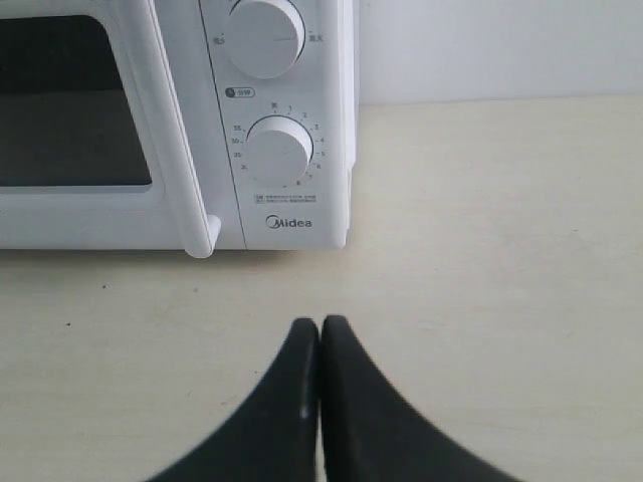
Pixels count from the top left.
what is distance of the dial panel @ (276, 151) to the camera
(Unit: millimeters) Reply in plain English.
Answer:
It's roughly 324 mm from the lens.
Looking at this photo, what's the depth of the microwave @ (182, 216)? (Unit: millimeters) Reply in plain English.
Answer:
I'd estimate 346 mm.
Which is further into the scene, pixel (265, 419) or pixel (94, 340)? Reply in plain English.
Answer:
That would be pixel (94, 340).
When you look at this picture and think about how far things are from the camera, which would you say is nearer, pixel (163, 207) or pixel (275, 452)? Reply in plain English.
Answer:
Looks like pixel (275, 452).
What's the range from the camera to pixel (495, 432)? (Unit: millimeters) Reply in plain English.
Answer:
It's roughly 277 mm from the lens.
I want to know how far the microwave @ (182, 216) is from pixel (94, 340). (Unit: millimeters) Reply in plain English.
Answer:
It's about 109 mm.
